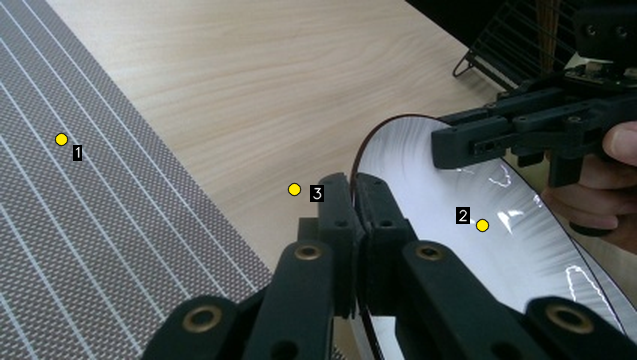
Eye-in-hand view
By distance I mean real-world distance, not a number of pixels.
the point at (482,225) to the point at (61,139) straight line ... 24.2 centimeters
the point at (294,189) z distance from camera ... 20.5 centimeters
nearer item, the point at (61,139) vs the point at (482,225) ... the point at (61,139)
